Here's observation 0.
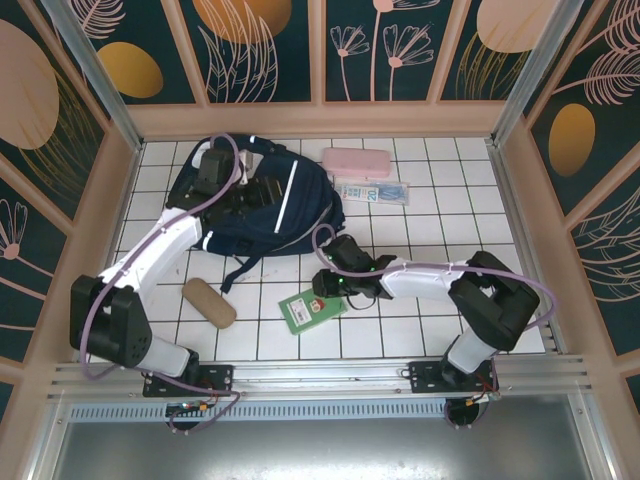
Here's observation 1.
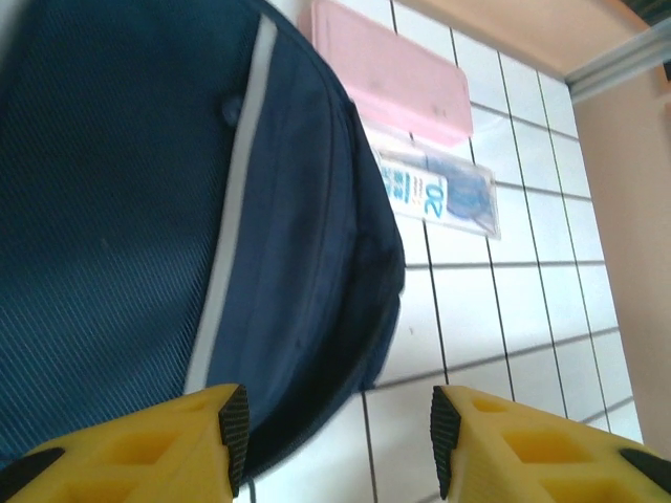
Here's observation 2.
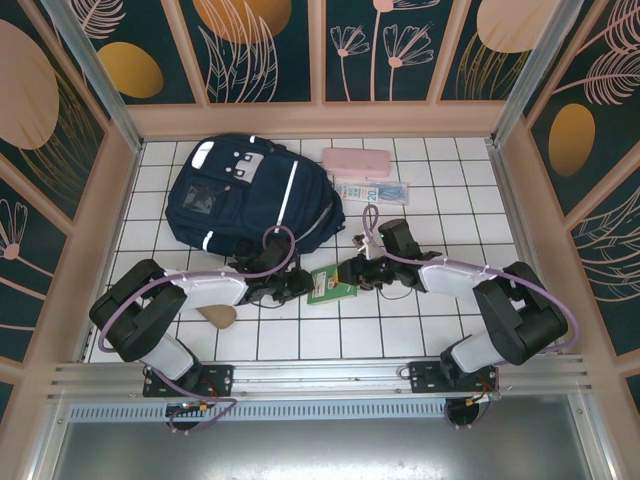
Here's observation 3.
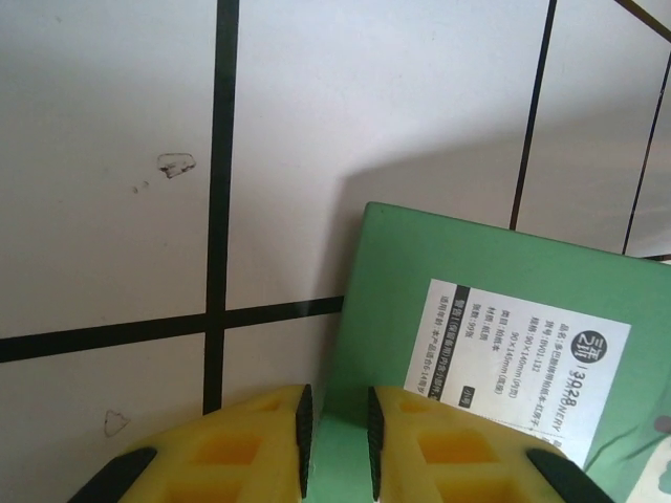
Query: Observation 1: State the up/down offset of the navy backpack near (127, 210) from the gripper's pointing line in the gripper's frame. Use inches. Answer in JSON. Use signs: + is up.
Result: {"up_in": 0.3}
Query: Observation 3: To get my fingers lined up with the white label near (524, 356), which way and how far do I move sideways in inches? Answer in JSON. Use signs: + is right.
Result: {"right_in": 1.6}
